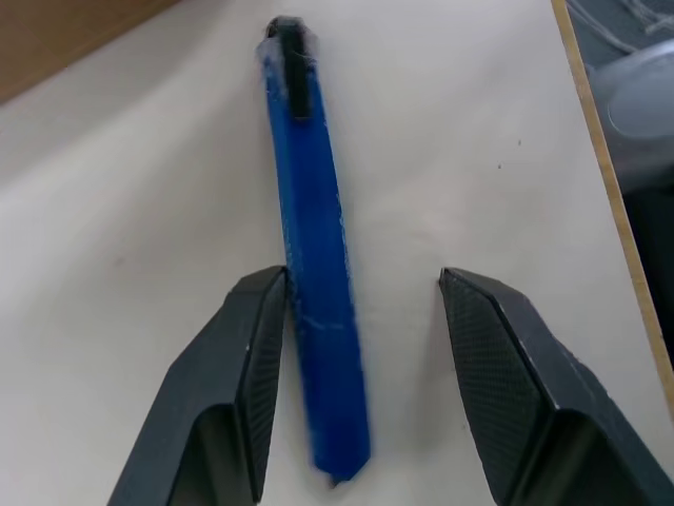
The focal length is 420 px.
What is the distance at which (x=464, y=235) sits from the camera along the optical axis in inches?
4.45

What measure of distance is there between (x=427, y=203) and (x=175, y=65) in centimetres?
8.8

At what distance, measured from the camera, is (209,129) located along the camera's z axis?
122 mm

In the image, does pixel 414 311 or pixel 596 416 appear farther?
pixel 414 311

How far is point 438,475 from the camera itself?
0.311 ft

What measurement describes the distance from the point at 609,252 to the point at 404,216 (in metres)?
0.06

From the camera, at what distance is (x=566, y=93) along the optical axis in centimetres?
12.6

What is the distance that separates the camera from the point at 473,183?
0.387ft

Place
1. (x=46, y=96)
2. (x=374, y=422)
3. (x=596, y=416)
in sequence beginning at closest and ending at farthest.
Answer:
(x=596, y=416), (x=374, y=422), (x=46, y=96)

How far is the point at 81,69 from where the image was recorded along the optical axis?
0.13 meters

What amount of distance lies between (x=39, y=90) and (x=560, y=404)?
166 mm

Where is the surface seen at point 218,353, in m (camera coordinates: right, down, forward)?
(-0.019, 0.016, 0.068)

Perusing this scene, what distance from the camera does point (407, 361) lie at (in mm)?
104

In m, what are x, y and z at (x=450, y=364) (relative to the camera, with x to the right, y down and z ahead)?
(0.028, 0.027, 0.102)

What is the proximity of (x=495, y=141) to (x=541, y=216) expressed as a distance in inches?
1.02

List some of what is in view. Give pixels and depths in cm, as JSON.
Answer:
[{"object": "blue cutter", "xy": [315, 284], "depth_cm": 10.3}]

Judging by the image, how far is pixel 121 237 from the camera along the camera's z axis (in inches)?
4.72

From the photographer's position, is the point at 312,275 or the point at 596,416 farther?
the point at 312,275
